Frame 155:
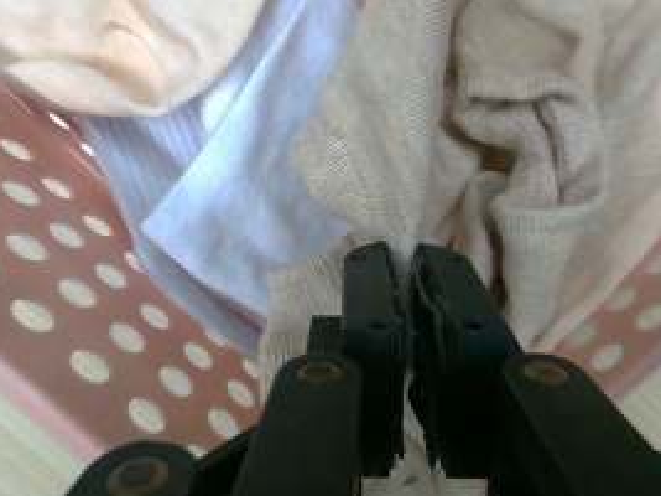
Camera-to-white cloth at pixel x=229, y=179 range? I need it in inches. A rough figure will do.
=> 5
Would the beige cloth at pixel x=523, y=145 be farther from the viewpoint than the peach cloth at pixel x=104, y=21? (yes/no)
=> No.
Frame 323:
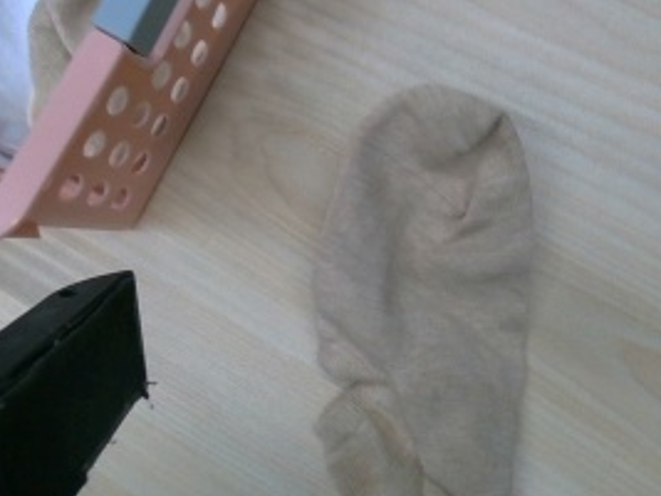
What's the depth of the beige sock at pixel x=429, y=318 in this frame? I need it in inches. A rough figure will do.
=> 8
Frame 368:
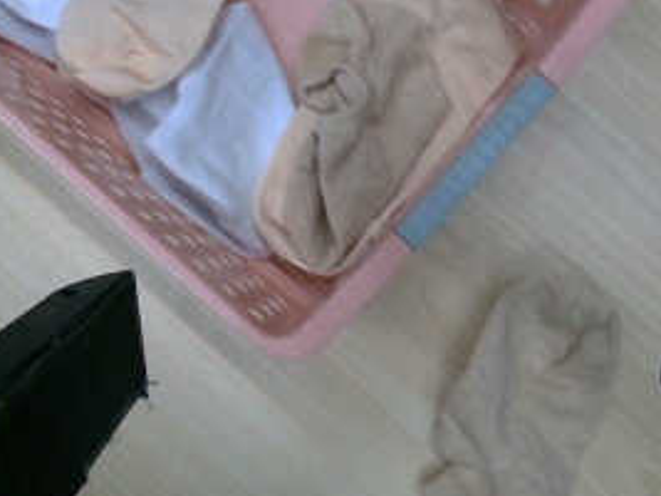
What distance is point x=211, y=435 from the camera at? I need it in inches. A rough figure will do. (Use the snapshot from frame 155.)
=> 5
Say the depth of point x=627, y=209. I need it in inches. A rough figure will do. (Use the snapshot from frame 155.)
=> 6
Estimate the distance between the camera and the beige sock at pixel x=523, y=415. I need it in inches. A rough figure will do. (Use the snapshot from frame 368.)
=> 11
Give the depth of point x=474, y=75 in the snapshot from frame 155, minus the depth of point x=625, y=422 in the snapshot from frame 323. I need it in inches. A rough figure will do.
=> -3
